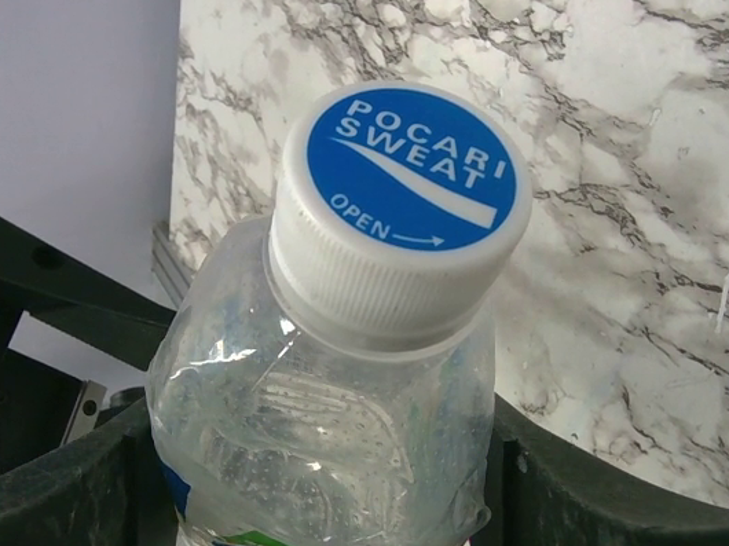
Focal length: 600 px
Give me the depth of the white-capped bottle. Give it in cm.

9.0 centimeters

